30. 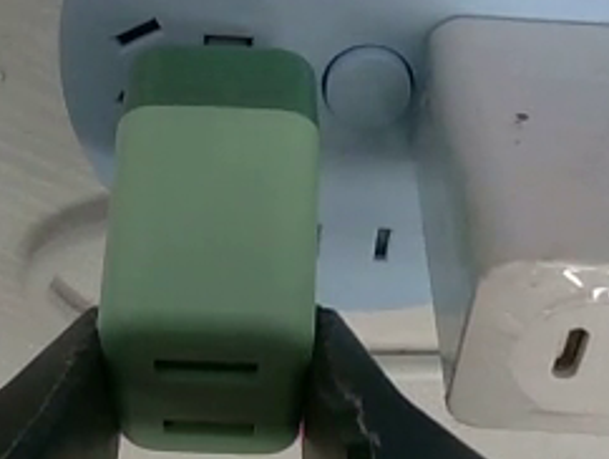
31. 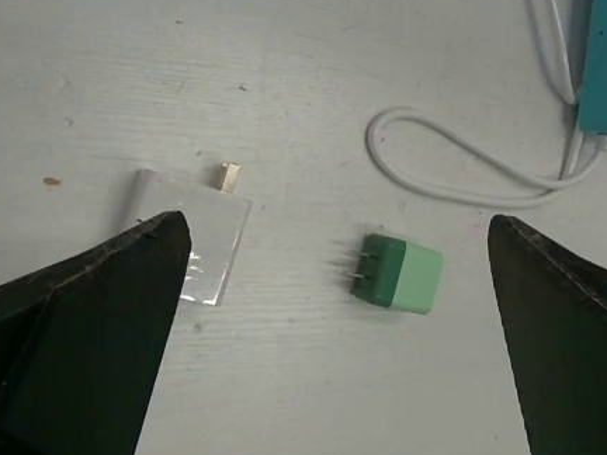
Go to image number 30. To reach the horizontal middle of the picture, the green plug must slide right.
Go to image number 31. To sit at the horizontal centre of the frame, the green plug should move left.
